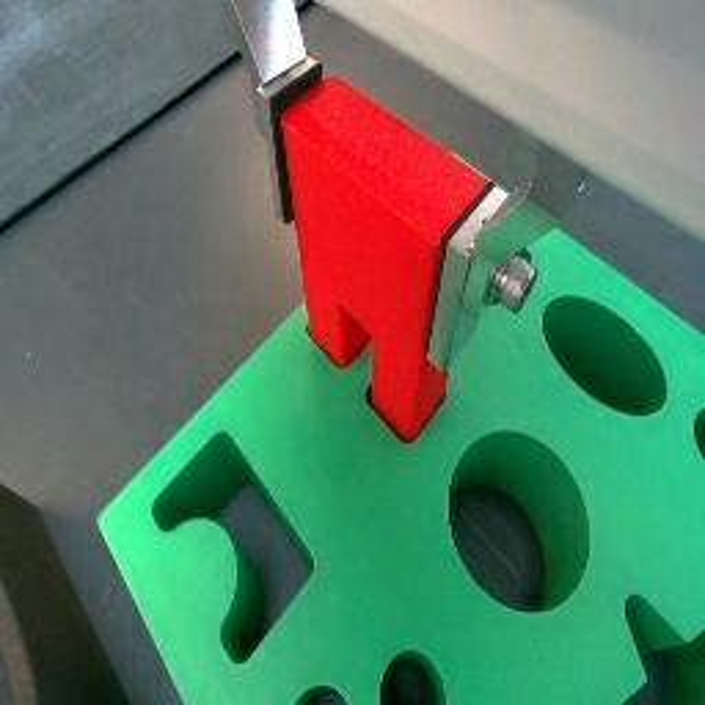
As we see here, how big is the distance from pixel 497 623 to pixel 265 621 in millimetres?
100

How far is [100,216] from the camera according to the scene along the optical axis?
0.316m

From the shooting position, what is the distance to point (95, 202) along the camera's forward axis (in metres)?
0.323

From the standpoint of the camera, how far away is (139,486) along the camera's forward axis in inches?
6.80

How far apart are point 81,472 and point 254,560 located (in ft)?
0.351

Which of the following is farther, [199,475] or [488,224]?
[199,475]

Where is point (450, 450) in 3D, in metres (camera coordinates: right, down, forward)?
(0.043, 0.030, 0.173)

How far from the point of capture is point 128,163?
340 millimetres

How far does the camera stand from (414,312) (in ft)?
0.423

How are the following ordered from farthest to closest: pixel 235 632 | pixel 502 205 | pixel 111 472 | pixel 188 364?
1. pixel 188 364
2. pixel 111 472
3. pixel 235 632
4. pixel 502 205

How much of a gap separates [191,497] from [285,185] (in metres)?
0.109

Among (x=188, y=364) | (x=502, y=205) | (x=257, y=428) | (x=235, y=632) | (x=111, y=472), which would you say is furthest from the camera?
(x=188, y=364)

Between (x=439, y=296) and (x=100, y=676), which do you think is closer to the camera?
(x=439, y=296)

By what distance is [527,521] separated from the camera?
21.1cm

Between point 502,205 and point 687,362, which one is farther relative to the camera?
point 687,362

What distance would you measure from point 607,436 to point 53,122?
1.300 feet

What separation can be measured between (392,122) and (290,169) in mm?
36

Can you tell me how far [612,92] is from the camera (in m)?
0.061

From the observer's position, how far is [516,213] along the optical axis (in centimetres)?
9.6

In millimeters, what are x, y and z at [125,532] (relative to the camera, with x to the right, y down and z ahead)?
(-85, 52, 165)

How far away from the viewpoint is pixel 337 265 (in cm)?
15.0

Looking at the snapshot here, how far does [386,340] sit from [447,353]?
0.025 meters

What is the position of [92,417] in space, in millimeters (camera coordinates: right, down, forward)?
(-145, 28, 245)
